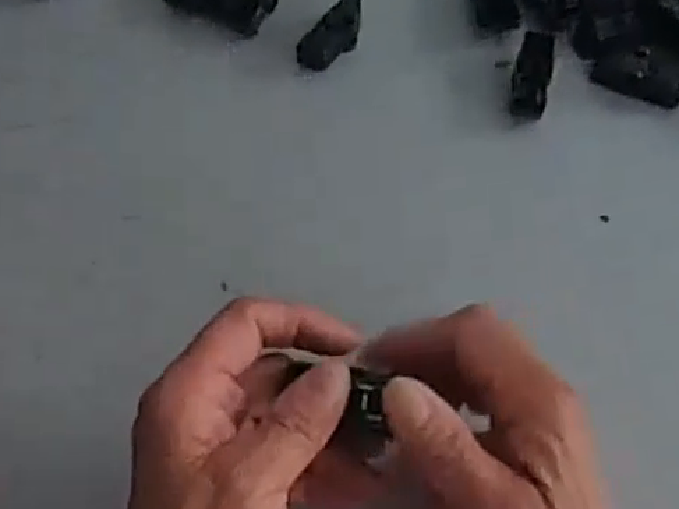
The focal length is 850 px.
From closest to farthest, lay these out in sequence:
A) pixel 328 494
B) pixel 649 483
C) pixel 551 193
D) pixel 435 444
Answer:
1. pixel 435 444
2. pixel 328 494
3. pixel 649 483
4. pixel 551 193

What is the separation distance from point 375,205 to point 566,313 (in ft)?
0.36

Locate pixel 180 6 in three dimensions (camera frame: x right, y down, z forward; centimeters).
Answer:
(-8.6, -13.5, 45.5)

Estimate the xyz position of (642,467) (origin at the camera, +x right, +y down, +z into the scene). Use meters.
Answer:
(0.136, 0.096, 0.392)

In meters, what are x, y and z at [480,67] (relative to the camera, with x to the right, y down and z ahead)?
(0.075, -0.099, 0.447)

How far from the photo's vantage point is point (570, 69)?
44.2 centimetres

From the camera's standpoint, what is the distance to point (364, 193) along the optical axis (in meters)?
0.45

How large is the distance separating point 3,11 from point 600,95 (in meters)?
0.33

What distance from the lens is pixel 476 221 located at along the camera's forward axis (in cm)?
44.0

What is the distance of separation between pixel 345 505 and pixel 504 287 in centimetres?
15.7

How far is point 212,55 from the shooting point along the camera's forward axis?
17.59 inches

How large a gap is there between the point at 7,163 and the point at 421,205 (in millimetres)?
209

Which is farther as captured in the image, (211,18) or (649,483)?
(211,18)

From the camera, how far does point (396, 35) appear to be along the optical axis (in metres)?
0.45

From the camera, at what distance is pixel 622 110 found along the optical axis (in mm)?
431

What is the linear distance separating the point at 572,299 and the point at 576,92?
0.11 metres

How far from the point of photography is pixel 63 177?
42.0 cm

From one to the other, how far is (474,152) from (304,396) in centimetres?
20.3

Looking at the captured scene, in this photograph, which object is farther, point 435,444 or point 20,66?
point 20,66

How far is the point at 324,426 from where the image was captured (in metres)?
0.29

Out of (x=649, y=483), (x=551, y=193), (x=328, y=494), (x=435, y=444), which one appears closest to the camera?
(x=435, y=444)

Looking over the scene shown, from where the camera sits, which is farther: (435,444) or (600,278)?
(600,278)

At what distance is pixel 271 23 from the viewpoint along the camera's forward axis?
17.88 inches
